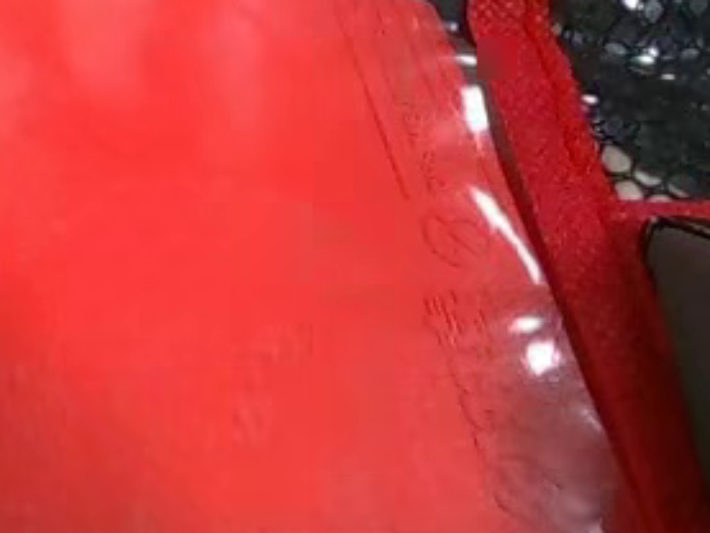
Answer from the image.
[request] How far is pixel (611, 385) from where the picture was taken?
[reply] 0.11 m
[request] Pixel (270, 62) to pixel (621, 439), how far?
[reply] 0.06 m
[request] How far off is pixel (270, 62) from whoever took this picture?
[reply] 0.12 m
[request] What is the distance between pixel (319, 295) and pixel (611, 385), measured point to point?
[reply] 0.03 m
